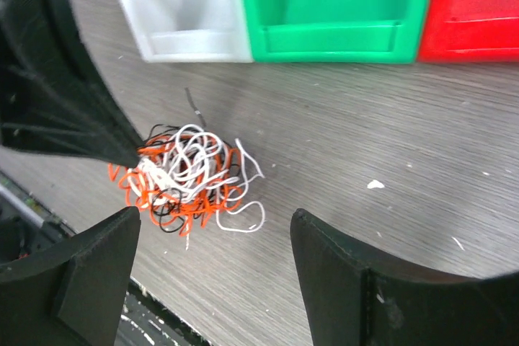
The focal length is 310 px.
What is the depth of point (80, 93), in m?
0.161
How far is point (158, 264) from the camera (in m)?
0.322
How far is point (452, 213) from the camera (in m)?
0.215
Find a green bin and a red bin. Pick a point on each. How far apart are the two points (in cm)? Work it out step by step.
Green bin: at (302, 30), depth ~ 23.1 cm
Red bin: at (476, 29), depth ~ 18.5 cm
Offset in the image plane ~ 9.4 cm
Depth offset = 23.1 - 18.5 = 4.6 cm
Total distance = sqrt(offset in the image plane**2 + depth offset**2) = sqrt(9.4**2 + 4.6**2) = 10.5 cm
